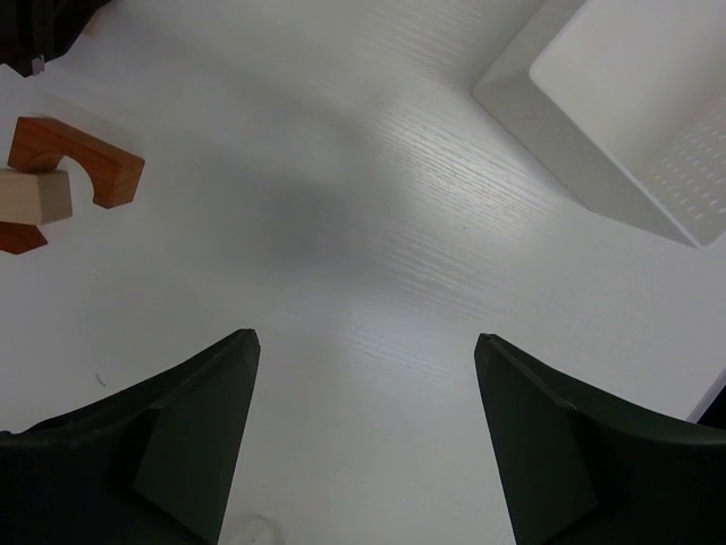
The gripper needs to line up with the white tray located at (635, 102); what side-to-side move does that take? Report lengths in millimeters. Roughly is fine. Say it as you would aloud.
Right by one hundred seventy millimetres

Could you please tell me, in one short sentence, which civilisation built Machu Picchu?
Machu Picchu was built by the Inca.

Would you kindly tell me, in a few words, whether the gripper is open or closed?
The gripper is open.

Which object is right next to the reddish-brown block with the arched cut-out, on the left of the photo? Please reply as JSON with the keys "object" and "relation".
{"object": "pale wooden block", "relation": "next to"}

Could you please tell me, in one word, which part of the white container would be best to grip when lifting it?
Rim

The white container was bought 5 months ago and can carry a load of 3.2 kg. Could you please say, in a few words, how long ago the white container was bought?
5 months ago

